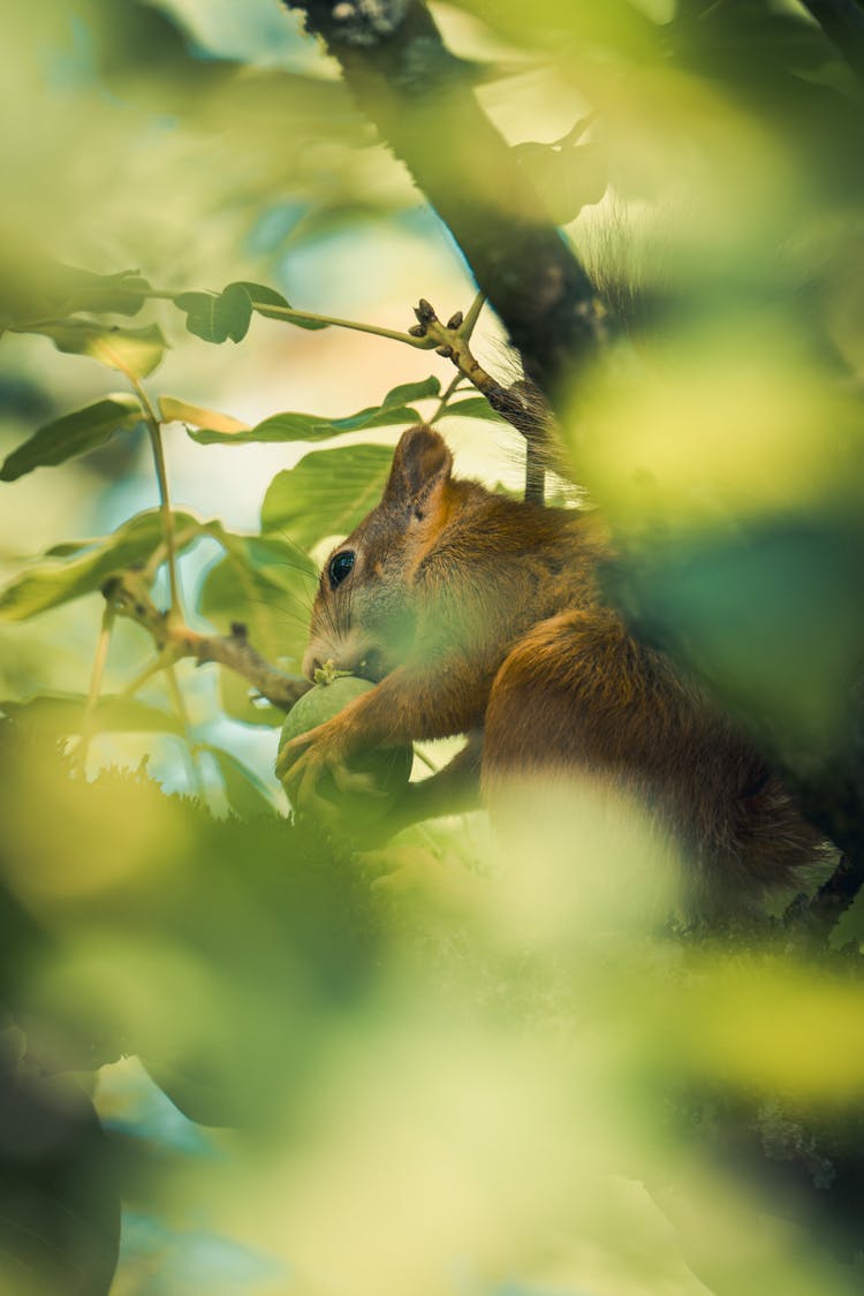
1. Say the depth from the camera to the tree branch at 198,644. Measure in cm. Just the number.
54.4
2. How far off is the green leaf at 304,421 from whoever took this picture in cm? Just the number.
47.2
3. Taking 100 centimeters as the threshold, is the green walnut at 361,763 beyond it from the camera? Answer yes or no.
no
